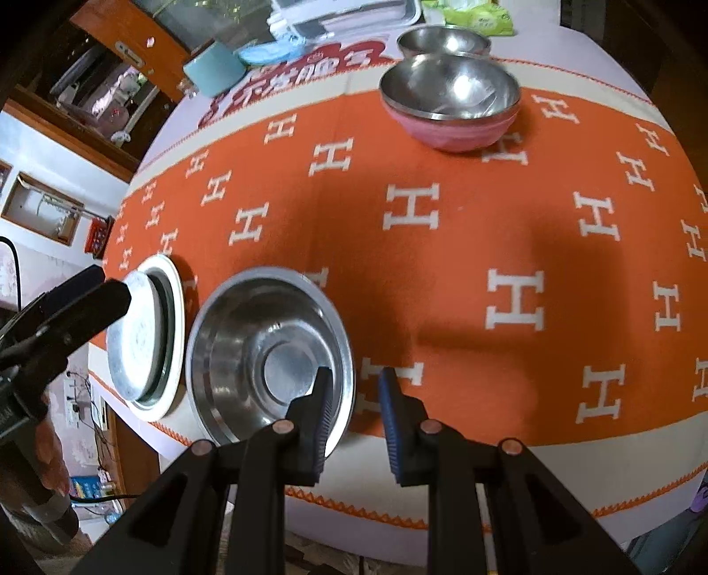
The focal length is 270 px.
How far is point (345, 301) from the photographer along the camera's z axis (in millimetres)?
213

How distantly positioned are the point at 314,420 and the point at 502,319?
151 mm

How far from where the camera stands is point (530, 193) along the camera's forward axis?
0.589 ft

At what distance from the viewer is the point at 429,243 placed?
7.91 inches

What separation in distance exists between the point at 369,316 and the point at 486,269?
96 millimetres

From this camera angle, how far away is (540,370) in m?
0.155

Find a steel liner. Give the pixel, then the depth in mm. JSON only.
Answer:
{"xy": [451, 105], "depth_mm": 188}

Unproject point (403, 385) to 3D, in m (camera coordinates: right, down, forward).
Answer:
(0.035, 0.058, 0.186)

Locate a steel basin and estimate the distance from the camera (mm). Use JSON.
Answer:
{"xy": [265, 354], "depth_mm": 225}

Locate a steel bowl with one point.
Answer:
(442, 42)

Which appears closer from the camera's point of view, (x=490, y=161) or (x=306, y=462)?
(x=306, y=462)

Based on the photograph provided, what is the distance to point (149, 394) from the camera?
0.795 ft

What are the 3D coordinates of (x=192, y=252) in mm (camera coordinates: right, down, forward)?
(-206, -66, 294)

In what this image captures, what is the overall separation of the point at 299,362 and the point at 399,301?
9.4 cm

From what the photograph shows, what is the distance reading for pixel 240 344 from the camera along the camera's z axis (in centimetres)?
22.2

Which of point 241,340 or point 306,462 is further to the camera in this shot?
point 241,340

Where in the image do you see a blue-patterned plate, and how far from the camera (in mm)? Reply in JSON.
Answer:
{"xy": [132, 335], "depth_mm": 291}

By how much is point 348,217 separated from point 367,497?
235 mm

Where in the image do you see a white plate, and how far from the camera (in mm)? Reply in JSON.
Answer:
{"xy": [175, 309], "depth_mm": 257}

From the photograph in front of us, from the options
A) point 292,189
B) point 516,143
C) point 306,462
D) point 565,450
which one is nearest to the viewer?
point 306,462

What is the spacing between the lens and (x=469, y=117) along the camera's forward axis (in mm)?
141

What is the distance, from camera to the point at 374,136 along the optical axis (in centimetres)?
24.1
